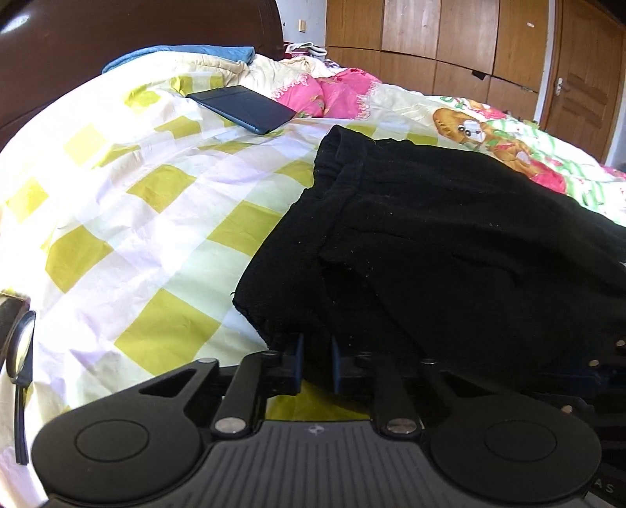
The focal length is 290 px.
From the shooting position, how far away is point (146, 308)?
167 mm

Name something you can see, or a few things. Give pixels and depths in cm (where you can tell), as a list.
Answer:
- dark wooden headboard [117, 42]
- blue pillow [222, 52]
- cartoon-print quilt [488, 132]: 55.6 cm
- bed [129, 218]: 20.9 cm
- yellow-and-white checked sheet [164, 187]: 24.0 cm
- dark flat case [243, 107]: 44.3 cm

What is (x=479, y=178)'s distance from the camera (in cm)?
27.0

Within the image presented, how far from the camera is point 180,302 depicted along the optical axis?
0.576 feet

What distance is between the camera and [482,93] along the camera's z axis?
5.124 ft

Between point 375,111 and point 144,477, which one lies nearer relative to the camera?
point 144,477

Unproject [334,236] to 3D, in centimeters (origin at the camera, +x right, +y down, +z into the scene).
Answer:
(1.2, -2.3, 19.6)

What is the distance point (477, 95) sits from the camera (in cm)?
158.4

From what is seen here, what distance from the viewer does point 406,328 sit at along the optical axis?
0.497ft

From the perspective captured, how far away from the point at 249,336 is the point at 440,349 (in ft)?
0.357

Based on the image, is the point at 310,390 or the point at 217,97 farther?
the point at 217,97

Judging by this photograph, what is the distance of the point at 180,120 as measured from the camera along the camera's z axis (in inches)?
13.15

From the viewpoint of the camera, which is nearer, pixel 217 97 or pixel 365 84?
pixel 217 97

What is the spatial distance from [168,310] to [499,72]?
233.7cm

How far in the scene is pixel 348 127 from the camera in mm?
465

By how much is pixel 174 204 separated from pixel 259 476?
0.776 ft

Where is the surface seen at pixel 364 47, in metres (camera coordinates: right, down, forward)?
(0.355, -1.651, 1.673)

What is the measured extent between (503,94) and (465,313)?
225.0 cm
